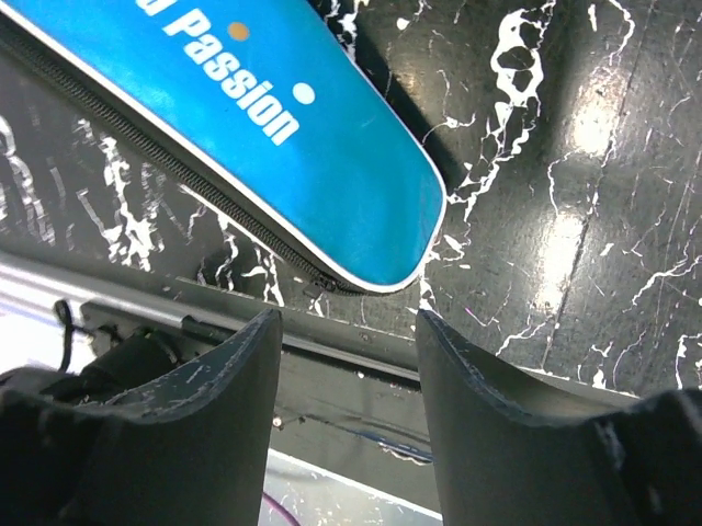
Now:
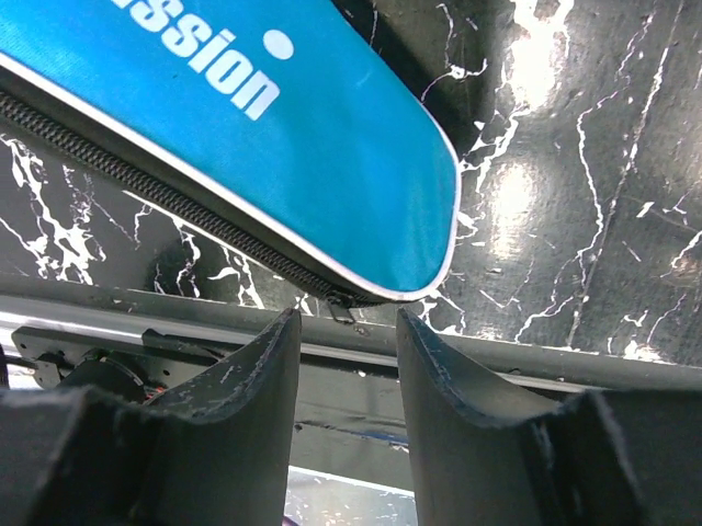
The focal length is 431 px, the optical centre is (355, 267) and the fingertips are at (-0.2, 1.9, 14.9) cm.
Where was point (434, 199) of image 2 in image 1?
[416, 216]
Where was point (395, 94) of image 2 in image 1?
[393, 134]
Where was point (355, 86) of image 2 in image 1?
[361, 126]
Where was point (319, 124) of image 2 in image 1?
[326, 152]
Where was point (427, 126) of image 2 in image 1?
[418, 160]
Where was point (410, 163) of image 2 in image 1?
[398, 189]
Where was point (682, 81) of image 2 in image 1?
[633, 144]
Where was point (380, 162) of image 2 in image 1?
[371, 185]
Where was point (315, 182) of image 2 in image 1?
[317, 194]
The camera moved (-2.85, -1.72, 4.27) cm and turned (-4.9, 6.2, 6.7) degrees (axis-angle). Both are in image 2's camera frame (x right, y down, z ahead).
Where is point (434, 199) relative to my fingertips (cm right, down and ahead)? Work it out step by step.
Match in image 1: (416, 216)
Lens distortion: small
With the camera's turn undone = (416, 216) rotated by (4.9, -6.2, -6.7) degrees = (361, 175)
Parallax in x = 361 - 434 = -73 px
Pixels from centre = 361 - 355 = 6 px
Depth = (focal length × move right - pixels from centre × move ahead) / parallax = (431 × (-2.85) - 6 × 4.27) / (-73) = (-1228.35 - 25.62) / (-73) = -1253.97 / (-73) = 17.2 cm
Right of the camera = (x - centre x) × depth / focal length = (434 - 355) × 17.2 / 431 = 3.2 cm
Down from the camera = (y - centre y) × depth / focal length = (199 - 267) × 17.2 / 431 = -2.7 cm
Offset = (right, down, depth) - fingertips = (3.2, -2.7, 17.2) - (-0.2, 1.9, 14.9) = (3.4, -4.6, 2.3) cm
Is that point where the fingertips would close? no
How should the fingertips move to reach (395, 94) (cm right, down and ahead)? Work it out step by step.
Match in image 1: (393, 134)
Lens distortion: small
With the camera's turn undone = (393, 134) rotated by (4.9, -6.2, -6.7) degrees = (328, 92)
Parallax in x = 328 - 395 = -67 px
Pixels from centre = 328 - 355 = -27 px
Depth = (focal length × move right - pixels from centre × move ahead) / parallax = (431 × (-2.85) - (-27) × 4.27) / (-67) = (-1228.35 - (-115.29)) / (-67) = -1113.06 / (-67) = 16.6 cm
Right of the camera = (x - centre x) × depth / focal length = (395 - 355) × 16.6 / 431 = 1.5 cm
Down from the camera = (y - centre y) × depth / focal length = (94 - 267) × 16.6 / 431 = -6.7 cm
Offset = (right, down, depth) - fingertips = (1.5, -6.7, 16.6) - (-0.2, 1.9, 14.9) = (1.7, -8.6, 1.7) cm
Is that point where the fingertips would close? no
